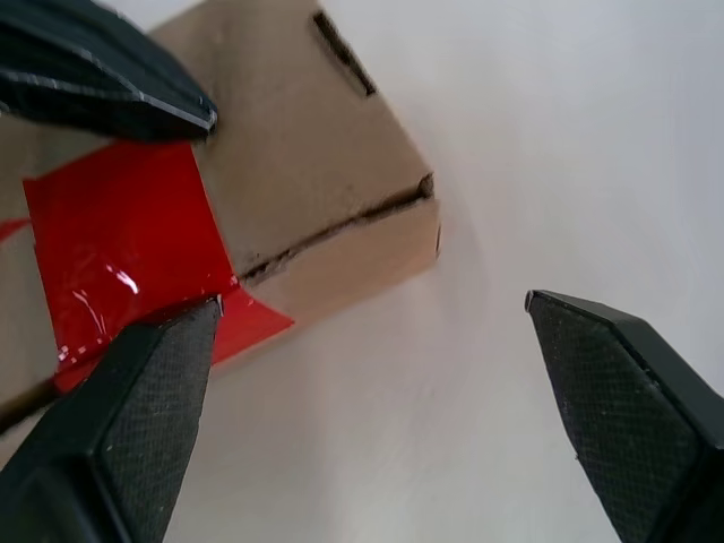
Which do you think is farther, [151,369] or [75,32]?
[75,32]

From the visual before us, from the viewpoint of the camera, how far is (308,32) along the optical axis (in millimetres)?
113

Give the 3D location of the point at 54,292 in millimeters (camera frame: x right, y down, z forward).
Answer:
(-70, 5, 103)

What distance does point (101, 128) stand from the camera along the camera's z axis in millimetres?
104

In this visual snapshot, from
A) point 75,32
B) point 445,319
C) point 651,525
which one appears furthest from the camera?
point 445,319

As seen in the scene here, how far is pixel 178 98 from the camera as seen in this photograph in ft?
0.34

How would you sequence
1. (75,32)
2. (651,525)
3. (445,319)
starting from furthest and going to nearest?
1. (445,319)
2. (75,32)
3. (651,525)

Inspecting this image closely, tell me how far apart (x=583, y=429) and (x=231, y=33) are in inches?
4.89

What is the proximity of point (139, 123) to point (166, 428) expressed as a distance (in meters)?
0.07

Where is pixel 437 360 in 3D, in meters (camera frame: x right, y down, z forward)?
(0.024, 0.026, 0.131)

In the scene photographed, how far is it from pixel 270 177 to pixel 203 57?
43mm

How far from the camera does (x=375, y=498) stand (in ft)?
0.41

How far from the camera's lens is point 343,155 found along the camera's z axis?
10.1cm

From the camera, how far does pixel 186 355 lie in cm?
7.9

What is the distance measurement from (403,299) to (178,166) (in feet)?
0.24

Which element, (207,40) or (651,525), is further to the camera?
(207,40)

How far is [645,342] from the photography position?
69 millimetres

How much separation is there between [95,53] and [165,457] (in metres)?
0.08

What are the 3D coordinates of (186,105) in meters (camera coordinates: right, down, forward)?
(-0.039, -0.038, 0.104)

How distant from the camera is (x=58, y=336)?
99 millimetres

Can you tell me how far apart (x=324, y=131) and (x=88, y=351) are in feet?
0.24

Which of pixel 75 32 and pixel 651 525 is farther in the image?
pixel 75 32

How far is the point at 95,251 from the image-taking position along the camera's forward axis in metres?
0.11
